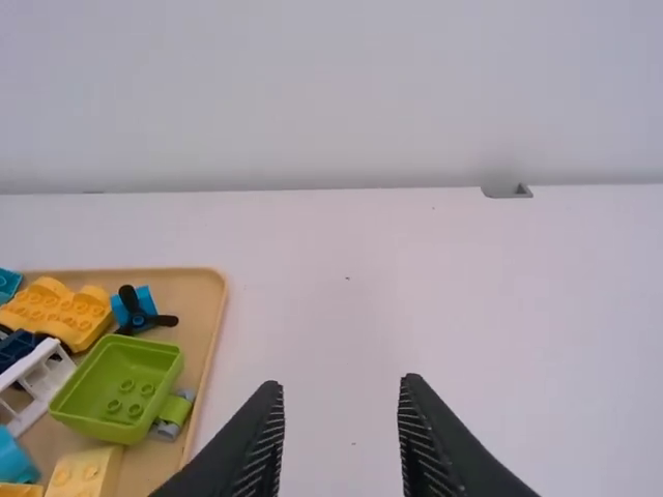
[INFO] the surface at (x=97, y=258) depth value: 17.4 in
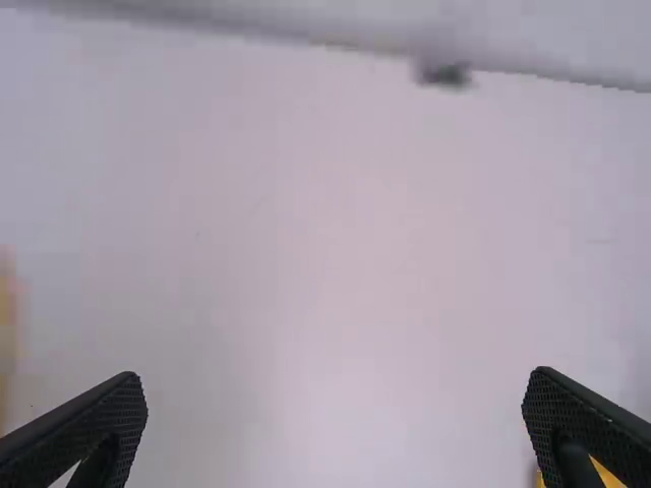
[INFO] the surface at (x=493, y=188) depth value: 14.7 in
